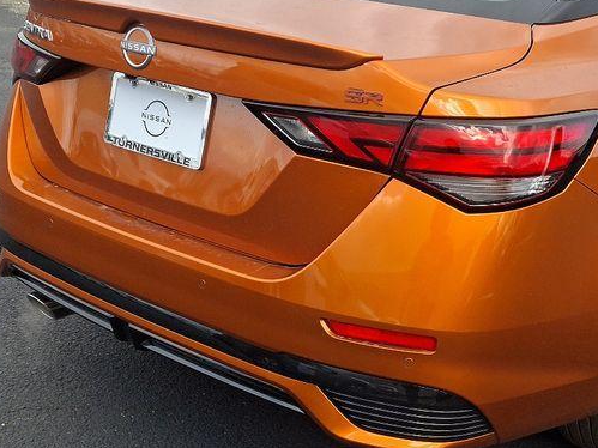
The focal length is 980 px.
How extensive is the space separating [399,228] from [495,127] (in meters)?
0.29

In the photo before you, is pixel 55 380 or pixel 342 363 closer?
pixel 342 363

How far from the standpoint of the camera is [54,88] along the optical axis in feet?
8.87

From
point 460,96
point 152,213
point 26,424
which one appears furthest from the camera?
point 26,424

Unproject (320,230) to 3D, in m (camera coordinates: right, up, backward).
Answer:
(0.05, -0.01, -2.15)

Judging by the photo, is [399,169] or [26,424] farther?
[26,424]

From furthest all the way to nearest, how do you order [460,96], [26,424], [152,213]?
[26,424] → [152,213] → [460,96]

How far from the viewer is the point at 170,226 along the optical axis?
95.4 inches

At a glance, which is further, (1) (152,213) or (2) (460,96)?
(1) (152,213)

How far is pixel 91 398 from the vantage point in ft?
10.2

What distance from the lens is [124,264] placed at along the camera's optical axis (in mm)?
2458

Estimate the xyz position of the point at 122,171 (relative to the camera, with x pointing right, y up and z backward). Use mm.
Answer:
(-440, 132, -2513)

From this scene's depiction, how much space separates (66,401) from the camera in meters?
3.10

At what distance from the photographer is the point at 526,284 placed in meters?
2.10

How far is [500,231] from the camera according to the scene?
203cm

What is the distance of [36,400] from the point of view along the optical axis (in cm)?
310

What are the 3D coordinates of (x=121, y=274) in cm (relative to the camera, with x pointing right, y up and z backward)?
(-43, -12, -247)

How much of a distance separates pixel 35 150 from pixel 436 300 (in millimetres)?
1310

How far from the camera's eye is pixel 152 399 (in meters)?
3.12

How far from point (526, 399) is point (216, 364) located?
0.74m

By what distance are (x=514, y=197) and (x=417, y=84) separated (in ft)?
1.03

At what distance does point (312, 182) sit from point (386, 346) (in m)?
0.39

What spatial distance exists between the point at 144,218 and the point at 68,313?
506mm
